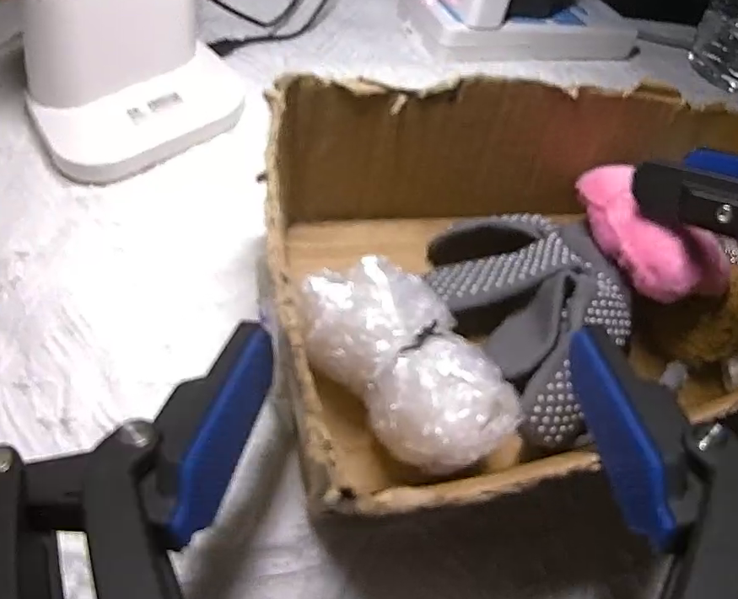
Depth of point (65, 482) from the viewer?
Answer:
The camera is 2.9 inches from point (65, 482).
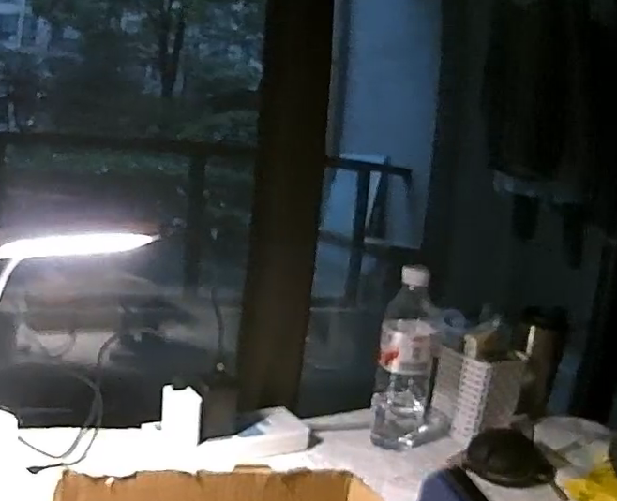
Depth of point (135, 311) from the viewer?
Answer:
The camera is 28.2 inches from point (135, 311).
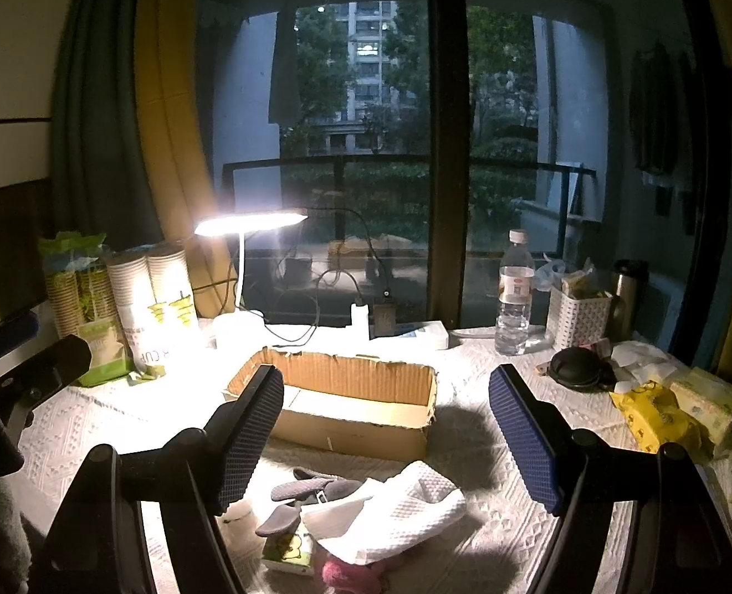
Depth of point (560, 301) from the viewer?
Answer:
The camera is 21.6 inches from point (560, 301).
